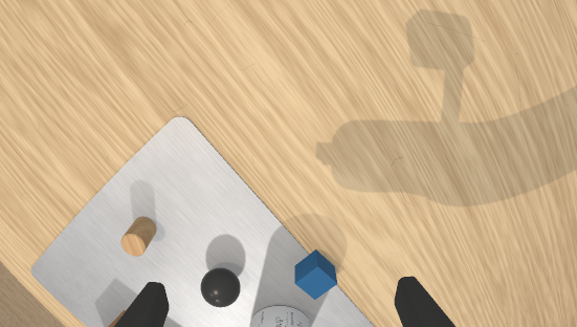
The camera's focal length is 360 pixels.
the ball located at <220, 287> depth estimate - 13.5 inches
range to the cube located at <315, 275> - 13.5 inches
depth of the cylinder located at <138, 236> - 12.7 inches
the spot at <49, 89> z-depth - 12.3 inches
